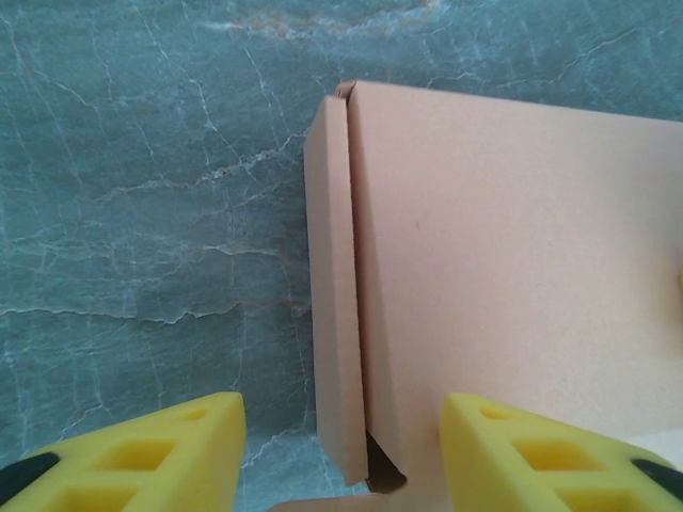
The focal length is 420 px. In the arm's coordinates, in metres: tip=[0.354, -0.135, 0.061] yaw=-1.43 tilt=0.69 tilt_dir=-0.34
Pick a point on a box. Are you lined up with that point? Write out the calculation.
Box: pixel (496, 239)
Going straight down, the gripper lands at: (331, 406)
Error right in the image ≈ 0.046 m
Error up in the image ≈ 0.042 m
Image right, in the arm's axes = (cos(yaw), sin(yaw)) = (cos(-1.43), sin(-1.43)) = (0.140, -0.990)
Image up, in the arm's axes = (-sin(yaw), cos(yaw)) = (0.990, 0.140)
Move = error right · image right + error up · image up = 0.046 · (0.140, -0.990) + 0.042 · (0.990, 0.140) = (0.048, -0.040) m
Goal = tip + move = (0.354, -0.135) + (0.048, -0.040) = (0.402, -0.175) m
Length of the move = √(0.048² + (-0.040)²) = 0.062 m
Lined up (within 0.02 m)? 0.062 ≥ 0.02, so no
